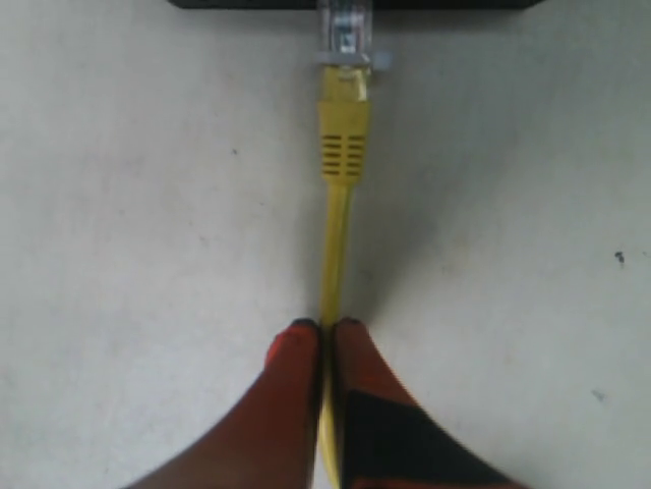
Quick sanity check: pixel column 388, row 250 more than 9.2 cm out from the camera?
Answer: Yes
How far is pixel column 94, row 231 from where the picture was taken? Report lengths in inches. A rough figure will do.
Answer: 5 in
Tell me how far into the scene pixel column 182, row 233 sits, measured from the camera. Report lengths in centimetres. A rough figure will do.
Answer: 13 cm
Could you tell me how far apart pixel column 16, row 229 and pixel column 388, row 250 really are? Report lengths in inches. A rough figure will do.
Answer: 4 in
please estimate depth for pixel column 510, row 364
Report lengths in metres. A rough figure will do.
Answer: 0.14 m
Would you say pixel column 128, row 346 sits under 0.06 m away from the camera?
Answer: No
